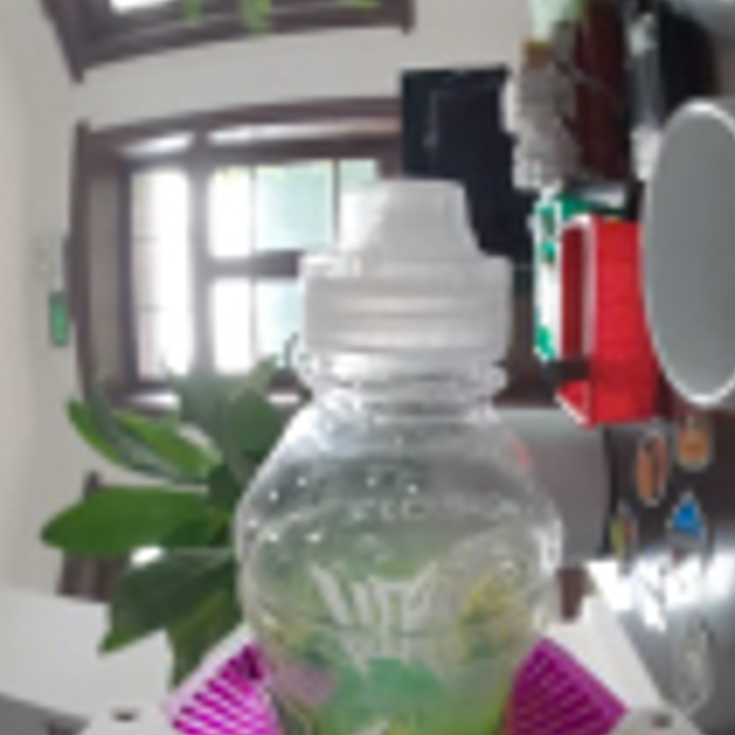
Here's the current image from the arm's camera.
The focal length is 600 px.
- Can you see whether the surface at (412, 45) or the surface at (669, 495) is farther from the camera?
= surface at (412, 45)
- Can you see whether the surface at (3, 682) or the surface at (128, 364) is farther from the camera?
= surface at (128, 364)
- Estimate how far from the lens the surface at (183, 58) is. Use cm.
= 319
- Estimate the camera's range to the surface at (488, 52). Use cm.
= 307
- I want to know how far the surface at (350, 79) is from the camera. Use cm.
= 316
